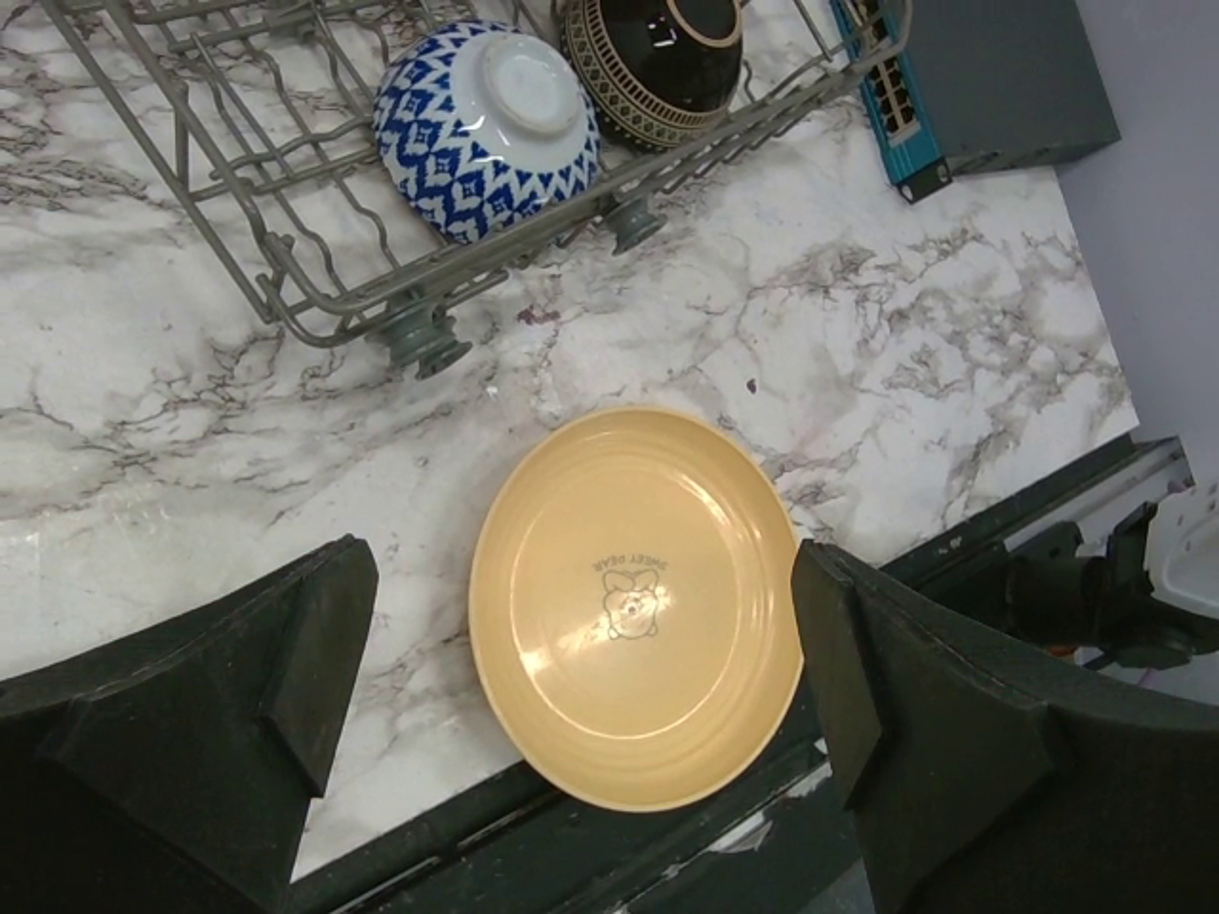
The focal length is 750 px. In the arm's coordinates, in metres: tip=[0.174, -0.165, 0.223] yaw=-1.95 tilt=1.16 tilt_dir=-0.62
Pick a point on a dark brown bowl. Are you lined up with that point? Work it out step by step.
Dark brown bowl: pixel (658, 61)
Spot straight below the gripper: (366, 602)
Gap right in the image ≈ 0.115 m
Gap up in the image ≈ 0.283 m
Image right, in the arm's axes = (cos(yaw), sin(yaw)) = (cos(-1.95), sin(-1.95)) = (-0.370, -0.929)
Image up, in the arm's axes = (-sin(yaw), cos(yaw)) = (0.929, -0.370)
Move = gap right × image right + gap up × image up = 0.115 × (-0.370, -0.929) + 0.283 × (0.929, -0.370) = (0.220, -0.212) m
Target = tip + move = (0.174, -0.165) + (0.220, -0.212) = (0.394, -0.377) m
Length of the move = √(0.220² + (-0.212)²) = 0.306 m
Lined up (within 0.02 m)? 0.306 ≥ 0.02, so no
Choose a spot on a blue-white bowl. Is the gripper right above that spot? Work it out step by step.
Blue-white bowl: pixel (484, 122)
Spot straight below the gripper: (366, 602)
Gap right in the image ≈ 0.022 m
Gap up in the image ≈ 0.209 m
Image right, in the arm's axes = (cos(yaw), sin(yaw)) = (cos(-1.95), sin(-1.95)) = (-0.370, -0.929)
Image up, in the arm's axes = (-sin(yaw), cos(yaw)) = (0.929, -0.370)
Move = gap right × image right + gap up × image up = 0.022 × (-0.370, -0.929) + 0.209 × (0.929, -0.370) = (0.186, -0.098) m
Target = tip + move = (0.174, -0.165) + (0.186, -0.098) = (0.360, -0.263) m
Length of the move = √(0.186² + (-0.098)²) = 0.210 m
Lined up (within 0.02 m)? 0.210 ≥ 0.02, so no
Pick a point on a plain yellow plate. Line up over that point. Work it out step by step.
Plain yellow plate: pixel (633, 619)
Spot straight below the gripper: (366, 602)
Gap right in the image ≈ 0.136 m
Gap up in the image ≈ -0.006 m
Image right, in the arm's axes = (cos(yaw), sin(yaw)) = (cos(-1.95), sin(-1.95)) = (-0.370, -0.929)
Image up, in the arm's axes = (-sin(yaw), cos(yaw)) = (0.929, -0.370)
Move = gap right × image right + gap up × image up = 0.136 × (-0.370, -0.929) + (-0.006) × (0.929, -0.370) = (-0.056, -0.124) m
Target = tip + move = (0.174, -0.165) + (-0.056, -0.124) = (0.118, -0.289) m
Length of the move = √((-0.056)² + (-0.124)²) = 0.136 m
Lined up before the move (within 0.02 m)? 0.136 ≥ 0.02, so no
